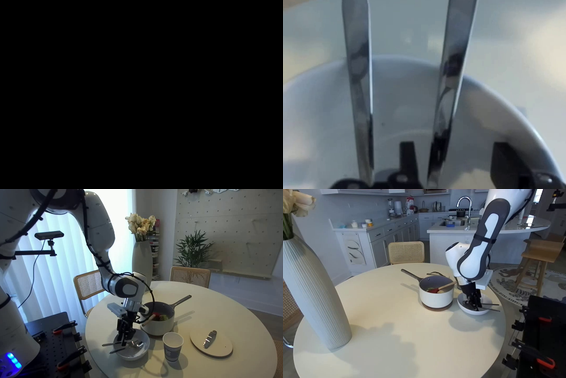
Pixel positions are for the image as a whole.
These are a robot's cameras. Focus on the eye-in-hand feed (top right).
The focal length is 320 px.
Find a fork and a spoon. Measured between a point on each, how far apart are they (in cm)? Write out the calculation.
Fork: at (451, 74), depth ~ 14.0 cm
Spoon: at (361, 86), depth ~ 15.1 cm
Difference in the image plane ~ 4.0 cm
Depth difference = 15.1 - 14.0 = 1.1 cm
Distance = sqrt(difference in the image plane**2 + depth difference**2) = sqrt(4.0**2 + 1.1**2) = 4.1 cm
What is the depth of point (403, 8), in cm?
21.2
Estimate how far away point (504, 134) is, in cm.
16.3
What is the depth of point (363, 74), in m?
0.149
